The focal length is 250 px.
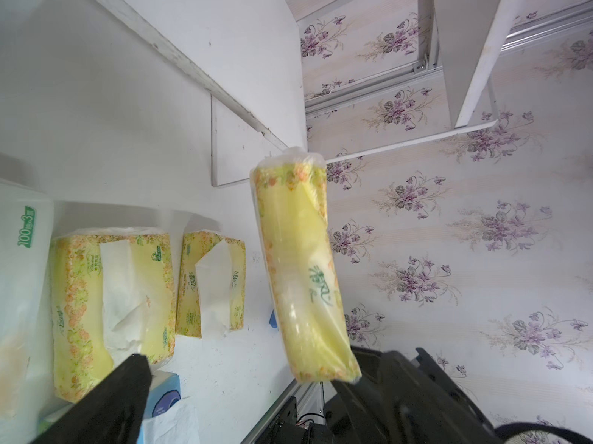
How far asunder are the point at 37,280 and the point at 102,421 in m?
0.15

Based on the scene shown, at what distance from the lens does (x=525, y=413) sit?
2.089ft

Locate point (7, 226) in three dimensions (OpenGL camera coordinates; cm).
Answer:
(-18.3, -0.3, -14.0)

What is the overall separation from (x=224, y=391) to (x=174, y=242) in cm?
23.4

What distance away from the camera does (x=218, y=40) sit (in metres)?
0.18

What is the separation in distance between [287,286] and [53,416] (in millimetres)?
228

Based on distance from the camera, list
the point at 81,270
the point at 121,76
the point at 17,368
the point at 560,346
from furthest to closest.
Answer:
the point at 560,346, the point at 121,76, the point at 81,270, the point at 17,368

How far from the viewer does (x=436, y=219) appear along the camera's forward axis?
72.7cm

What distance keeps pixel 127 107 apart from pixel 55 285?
197 mm

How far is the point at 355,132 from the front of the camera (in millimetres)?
821

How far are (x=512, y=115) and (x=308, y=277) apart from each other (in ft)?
2.62

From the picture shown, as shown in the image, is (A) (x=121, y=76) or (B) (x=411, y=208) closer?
(A) (x=121, y=76)

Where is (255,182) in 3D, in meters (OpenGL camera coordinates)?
(-0.023, 0.020, -0.133)

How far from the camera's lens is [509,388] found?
0.65 m

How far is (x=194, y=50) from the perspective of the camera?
0.508 feet

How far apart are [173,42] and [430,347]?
811mm

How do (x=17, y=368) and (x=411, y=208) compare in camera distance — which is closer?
(x=17, y=368)

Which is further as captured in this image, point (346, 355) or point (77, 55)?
point (77, 55)

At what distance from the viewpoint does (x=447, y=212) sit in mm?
720

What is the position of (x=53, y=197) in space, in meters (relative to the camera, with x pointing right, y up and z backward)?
(-0.215, 0.020, -0.201)

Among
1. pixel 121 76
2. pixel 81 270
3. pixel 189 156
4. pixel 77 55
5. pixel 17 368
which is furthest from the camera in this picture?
pixel 189 156

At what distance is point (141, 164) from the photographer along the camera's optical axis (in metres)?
0.29

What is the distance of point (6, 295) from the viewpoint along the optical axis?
0.14m
